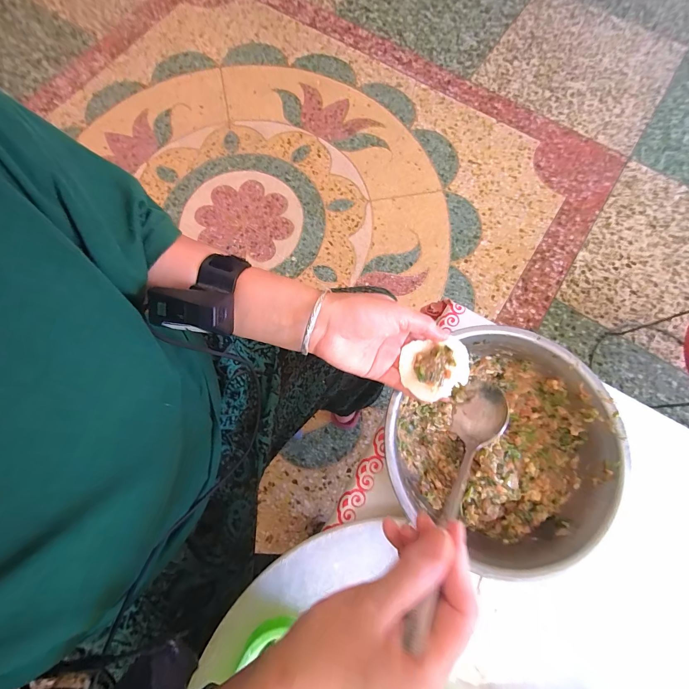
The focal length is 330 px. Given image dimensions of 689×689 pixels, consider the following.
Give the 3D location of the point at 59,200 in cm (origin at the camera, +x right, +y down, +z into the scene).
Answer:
(-18.0, -9.1, 20.7)

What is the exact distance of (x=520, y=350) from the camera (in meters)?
0.383

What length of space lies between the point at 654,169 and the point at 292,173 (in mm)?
1396

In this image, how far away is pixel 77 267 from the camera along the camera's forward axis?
0.715 feet

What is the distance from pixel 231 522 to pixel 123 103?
1624 mm

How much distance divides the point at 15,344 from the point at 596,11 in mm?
2421

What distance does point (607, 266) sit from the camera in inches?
45.63

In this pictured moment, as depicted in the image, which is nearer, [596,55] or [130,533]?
[130,533]

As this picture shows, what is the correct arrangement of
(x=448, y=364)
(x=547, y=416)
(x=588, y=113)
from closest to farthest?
(x=448, y=364), (x=547, y=416), (x=588, y=113)

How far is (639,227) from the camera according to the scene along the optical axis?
3.921 ft

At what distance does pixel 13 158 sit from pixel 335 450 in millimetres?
916

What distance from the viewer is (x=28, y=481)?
184 millimetres

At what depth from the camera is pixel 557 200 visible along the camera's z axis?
1.224 meters

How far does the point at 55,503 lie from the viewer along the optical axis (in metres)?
0.199

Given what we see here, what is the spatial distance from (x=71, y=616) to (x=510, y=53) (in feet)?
6.794

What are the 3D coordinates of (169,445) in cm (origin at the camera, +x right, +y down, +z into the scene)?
(-16.4, 9.4, 30.7)

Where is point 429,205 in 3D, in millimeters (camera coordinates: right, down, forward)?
(311, -508, 1203)

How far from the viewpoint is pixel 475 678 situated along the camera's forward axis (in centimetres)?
32.7

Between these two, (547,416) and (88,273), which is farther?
(547,416)

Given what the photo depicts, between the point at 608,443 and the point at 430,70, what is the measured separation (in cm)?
160.9

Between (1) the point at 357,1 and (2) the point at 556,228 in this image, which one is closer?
(2) the point at 556,228

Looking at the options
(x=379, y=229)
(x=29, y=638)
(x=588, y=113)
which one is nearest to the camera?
(x=29, y=638)

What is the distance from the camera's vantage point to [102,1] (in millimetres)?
1421
